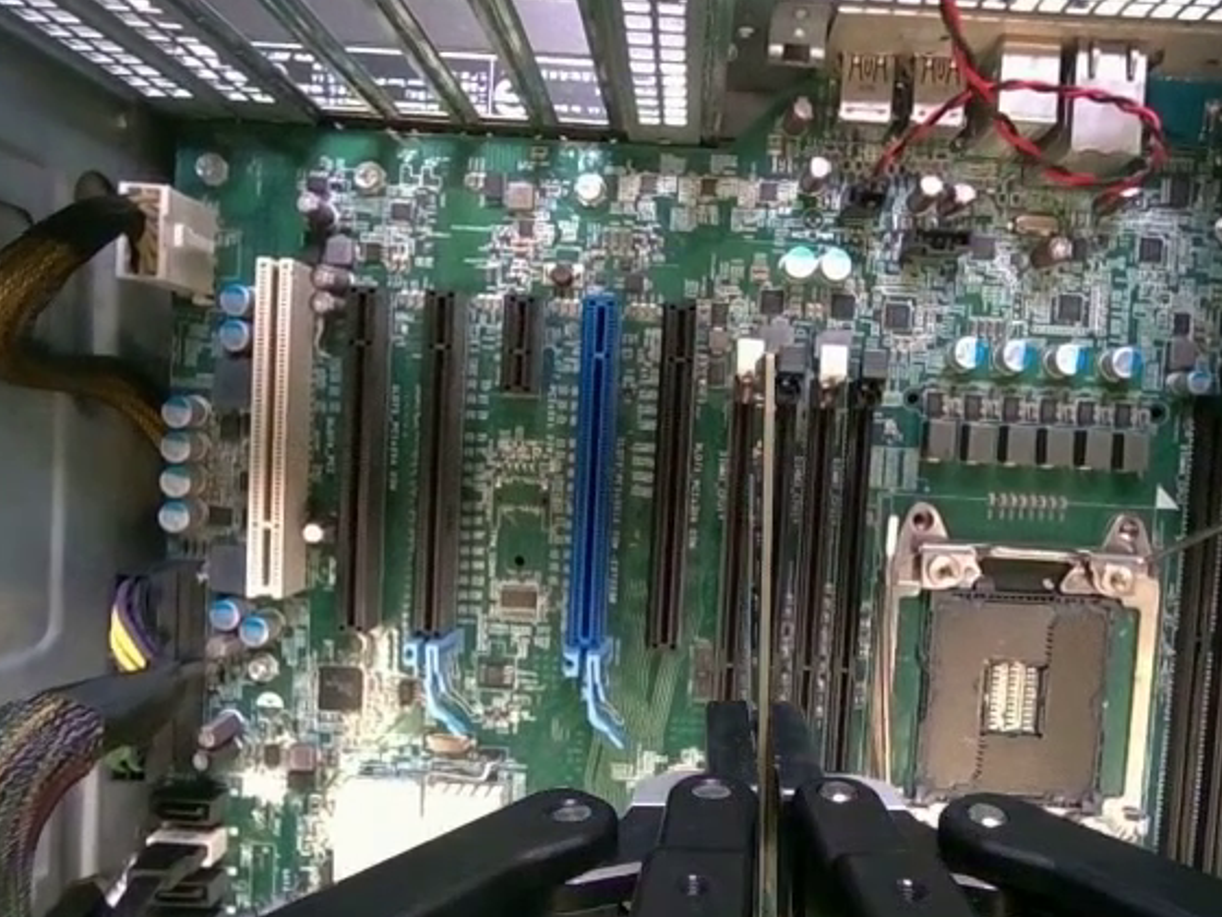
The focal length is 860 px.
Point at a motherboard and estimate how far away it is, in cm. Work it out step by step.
Pixel: (505, 385)
Edge pixels: (164, 524), (1190, 464)
Span in pixels = sqrt((1190 - 164)**2 + (524 - 464)**2) = 1028 px
Physical span ~ 27.1 cm
Distance from the camera = focal length * physical span / span in pixels = 860 * 27.1 / 1028 = 22.7 cm
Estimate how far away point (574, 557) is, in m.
0.221
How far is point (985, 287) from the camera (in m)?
0.226
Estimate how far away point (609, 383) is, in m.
0.219
